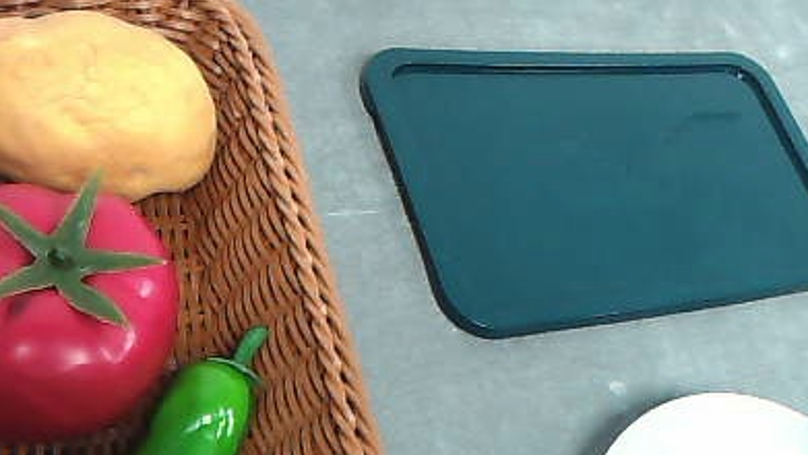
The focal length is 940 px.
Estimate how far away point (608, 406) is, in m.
0.431
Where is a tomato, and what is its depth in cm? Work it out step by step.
Position in the image: (27, 369)
Edges: (31, 187), (43, 440)
Span in the image = √((43 - 31)² + (440 - 187)²) = 253 px
Real span ≈ 7.9 cm
Depth = focal length × real span / span in the image = 940 × 7.9 / 253 = 29.4 cm
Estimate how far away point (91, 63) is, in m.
0.323
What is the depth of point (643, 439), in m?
0.415
